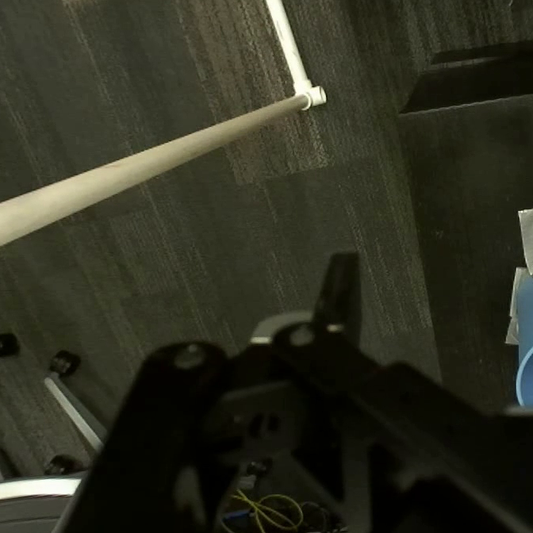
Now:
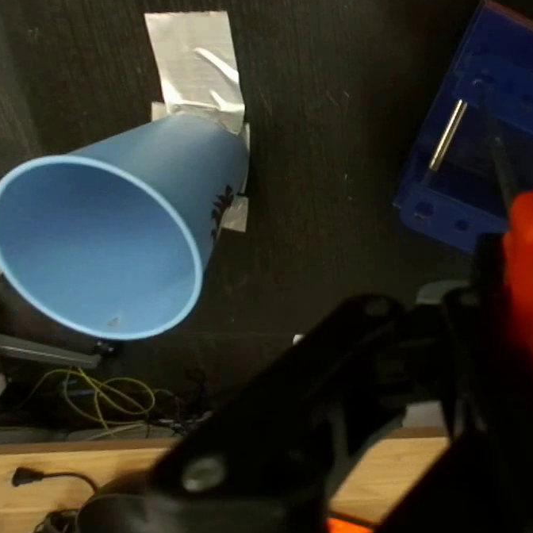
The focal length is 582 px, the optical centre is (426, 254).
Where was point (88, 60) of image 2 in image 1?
[469, 246]
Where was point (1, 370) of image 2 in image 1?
hidden
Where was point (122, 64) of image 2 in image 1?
[493, 245]
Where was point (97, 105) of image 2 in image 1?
[470, 275]
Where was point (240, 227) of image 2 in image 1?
out of view
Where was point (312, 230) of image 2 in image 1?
out of view
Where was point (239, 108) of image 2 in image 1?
out of view
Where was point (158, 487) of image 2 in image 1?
on the gripper
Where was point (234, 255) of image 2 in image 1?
out of view
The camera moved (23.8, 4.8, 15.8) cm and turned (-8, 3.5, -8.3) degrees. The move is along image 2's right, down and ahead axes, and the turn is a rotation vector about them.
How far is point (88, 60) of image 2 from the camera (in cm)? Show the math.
Match in image 1: (469, 246)
Lens distortion: small
With the camera's turn undone = (469, 246) rotated by (8, -3.5, 8.3) degrees = (440, 168)
Shift in x = 440 - 88 = 352 px
Pixels from centre = 440 - 426 = 14 px
Depth = (focal length · move right - pixels from centre · move ahead) / shift = (582 · 23.8 - 14 · 15.8) / 352 = (13851.6 - 221.2) / 352 = 13630.4 / 352 = 38.7 cm
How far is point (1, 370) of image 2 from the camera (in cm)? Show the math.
Match in image 1: hidden, so can't triangulate
Estimated depth ≈ 166.9 cm
